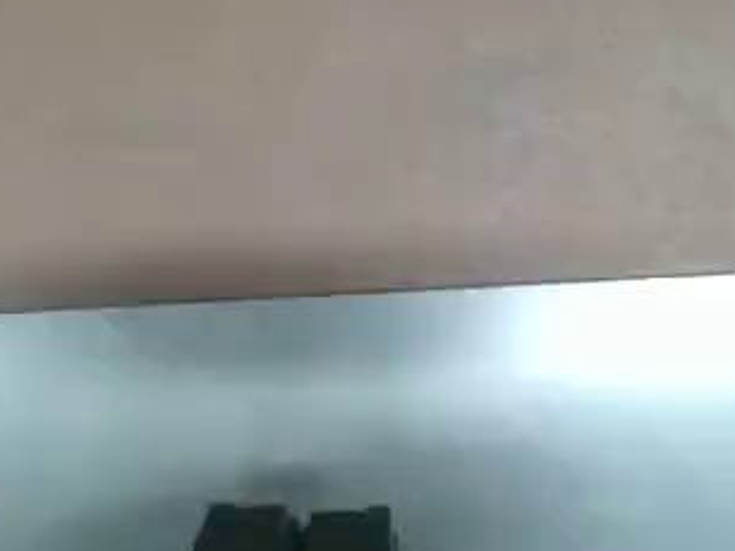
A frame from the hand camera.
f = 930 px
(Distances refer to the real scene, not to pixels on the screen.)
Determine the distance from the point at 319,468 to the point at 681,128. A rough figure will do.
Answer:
Somewhere around 120 mm.
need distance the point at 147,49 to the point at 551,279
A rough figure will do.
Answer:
Looks like 115 mm.
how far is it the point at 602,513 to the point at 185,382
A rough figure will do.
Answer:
Around 106 mm, point to point.
